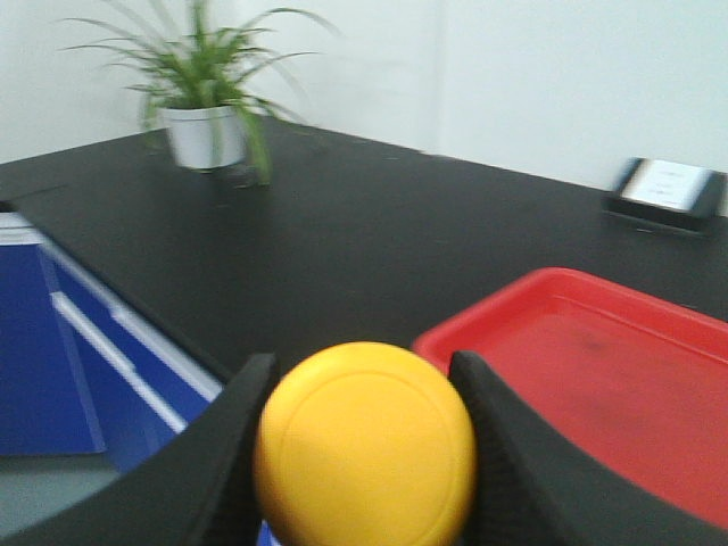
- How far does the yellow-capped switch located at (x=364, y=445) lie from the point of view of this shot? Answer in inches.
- 3.7 in.
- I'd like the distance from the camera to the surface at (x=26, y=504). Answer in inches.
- 55.8 in.
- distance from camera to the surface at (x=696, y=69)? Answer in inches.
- 33.2 in.
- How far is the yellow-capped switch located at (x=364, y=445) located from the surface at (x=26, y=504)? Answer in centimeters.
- 167.8 cm.
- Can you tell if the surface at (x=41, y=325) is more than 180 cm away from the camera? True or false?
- False.
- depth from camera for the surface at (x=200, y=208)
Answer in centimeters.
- 102.9 cm.
